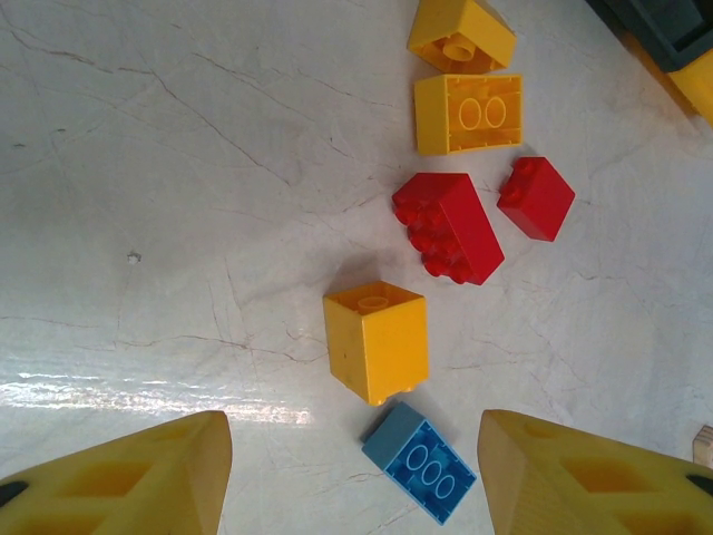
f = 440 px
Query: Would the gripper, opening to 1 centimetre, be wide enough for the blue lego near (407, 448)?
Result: no
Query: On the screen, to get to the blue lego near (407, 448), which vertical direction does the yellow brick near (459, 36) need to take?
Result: down
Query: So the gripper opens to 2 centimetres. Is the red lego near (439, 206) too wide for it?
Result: yes
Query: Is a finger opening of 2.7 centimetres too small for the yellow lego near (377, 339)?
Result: yes
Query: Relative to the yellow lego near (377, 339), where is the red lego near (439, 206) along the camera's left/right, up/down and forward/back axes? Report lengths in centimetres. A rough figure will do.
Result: right: 3 centimetres / up: 5 centimetres / forward: 1 centimetre
